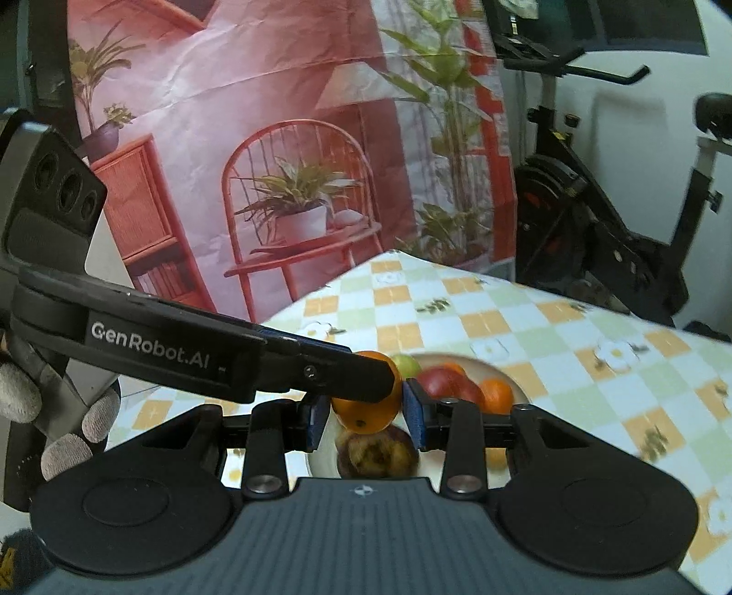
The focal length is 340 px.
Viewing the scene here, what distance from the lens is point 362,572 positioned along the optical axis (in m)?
0.036

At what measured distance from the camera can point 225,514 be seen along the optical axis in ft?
0.151

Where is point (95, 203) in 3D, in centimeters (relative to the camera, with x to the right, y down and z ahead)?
(-14.4, -5.3, 13.7)

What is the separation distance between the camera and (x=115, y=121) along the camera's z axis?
60.8 centimetres

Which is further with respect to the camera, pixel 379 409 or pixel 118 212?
pixel 118 212

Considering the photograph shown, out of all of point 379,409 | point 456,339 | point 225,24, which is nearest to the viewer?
point 379,409

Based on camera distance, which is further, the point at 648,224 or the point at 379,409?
the point at 648,224

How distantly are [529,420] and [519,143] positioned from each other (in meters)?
1.525

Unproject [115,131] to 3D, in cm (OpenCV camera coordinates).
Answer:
(-63.1, -43.5, 61.7)

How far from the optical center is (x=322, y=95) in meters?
0.764

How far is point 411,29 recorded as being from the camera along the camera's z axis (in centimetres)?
73.5

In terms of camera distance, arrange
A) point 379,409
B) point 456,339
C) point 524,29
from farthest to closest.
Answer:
point 524,29, point 456,339, point 379,409

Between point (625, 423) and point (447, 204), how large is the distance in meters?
0.878

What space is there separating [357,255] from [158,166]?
1.996ft

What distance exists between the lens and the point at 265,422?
0.083 metres

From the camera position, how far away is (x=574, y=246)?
0.968m

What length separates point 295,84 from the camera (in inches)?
28.70

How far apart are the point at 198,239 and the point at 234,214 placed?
0.387 ft

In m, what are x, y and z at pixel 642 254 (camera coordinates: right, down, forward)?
(0.787, -0.133, 0.719)

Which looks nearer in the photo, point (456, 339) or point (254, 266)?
point (456, 339)

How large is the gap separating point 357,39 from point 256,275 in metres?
0.716

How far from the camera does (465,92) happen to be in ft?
2.824

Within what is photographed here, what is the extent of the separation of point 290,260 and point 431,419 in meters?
0.875
